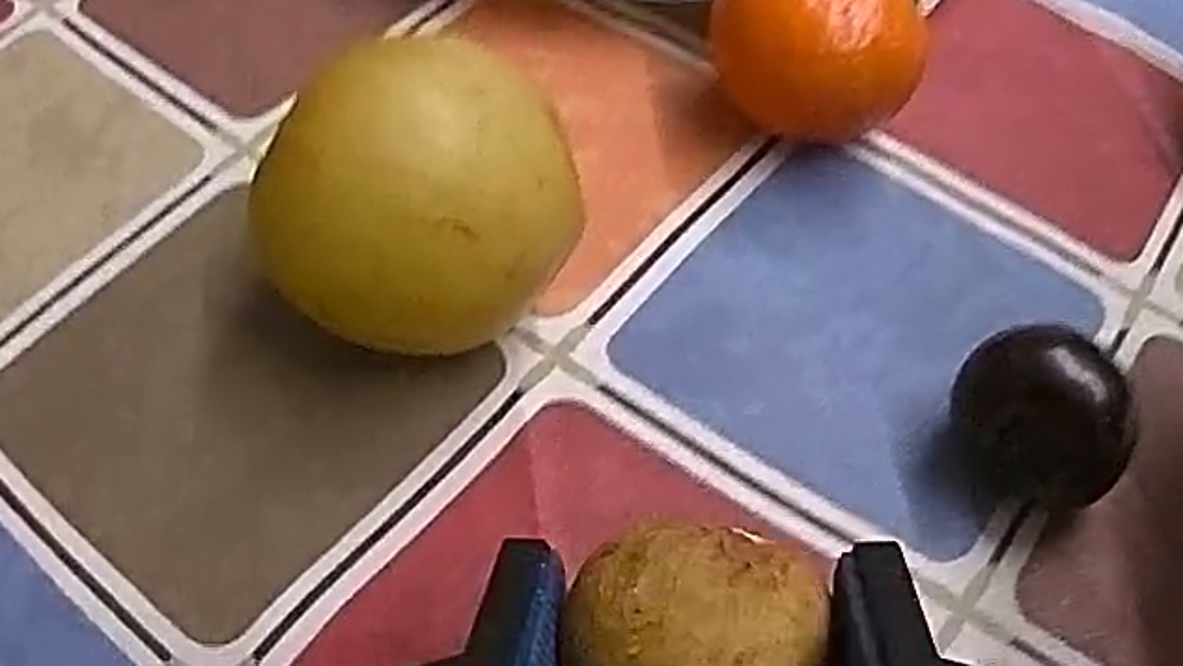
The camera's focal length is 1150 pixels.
Suppose you trimmed away the right half of the picture. Would most of the yellow pear remain?
=> Yes
A sideways reach starts at the small brown fruit at 696,644 and ends at the yellow pear. Which image direction is that, right or left?
=> Left
Using a camera frame where z increases straight out from the lens, is the z value of the small brown fruit at 696,644 larger than that of the yellow pear?
=> No
Suppose the yellow pear were placed in the small brown fruit at 696,644's spot. Would it appear larger in the camera image than it does now?
=> Yes
